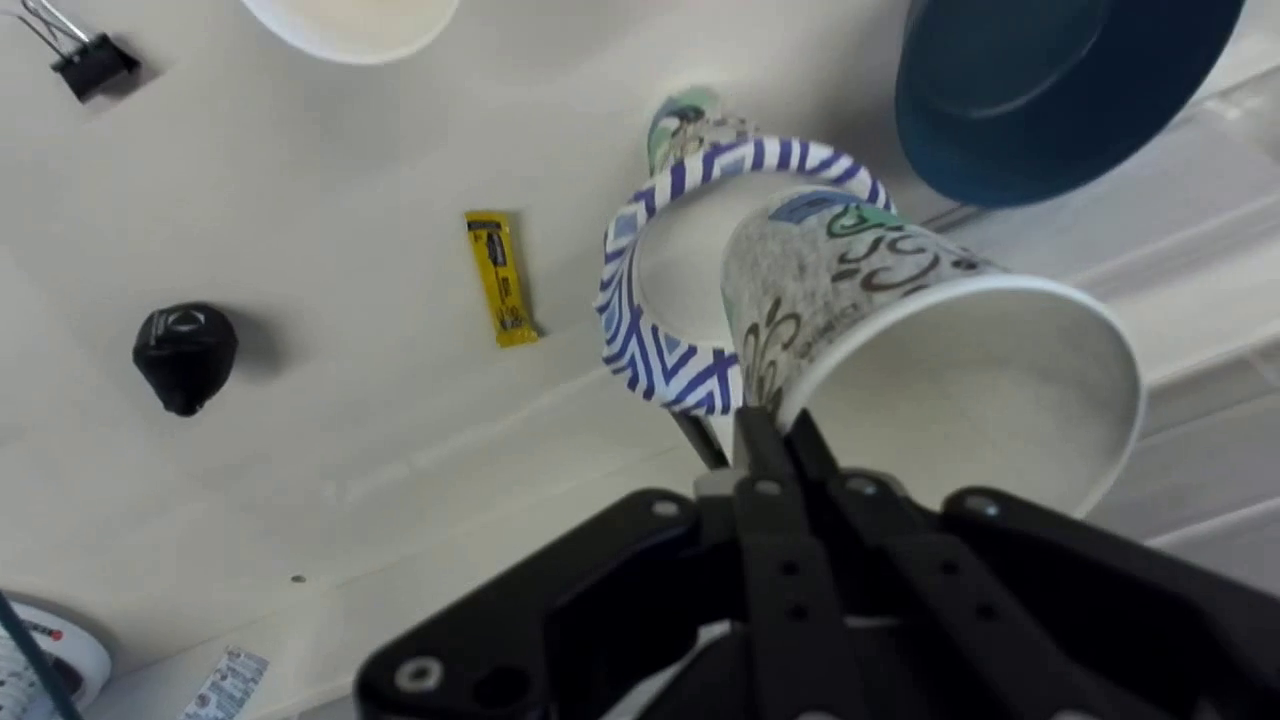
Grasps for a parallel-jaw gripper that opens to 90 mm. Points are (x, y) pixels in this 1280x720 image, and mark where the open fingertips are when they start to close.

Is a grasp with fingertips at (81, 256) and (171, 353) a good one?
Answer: No

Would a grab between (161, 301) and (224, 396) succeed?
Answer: Yes

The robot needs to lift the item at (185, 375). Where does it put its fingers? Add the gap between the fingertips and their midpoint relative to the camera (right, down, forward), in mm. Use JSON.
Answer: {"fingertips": [[121, 326], [251, 369]], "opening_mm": 76, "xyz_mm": [-294, -12, 473]}

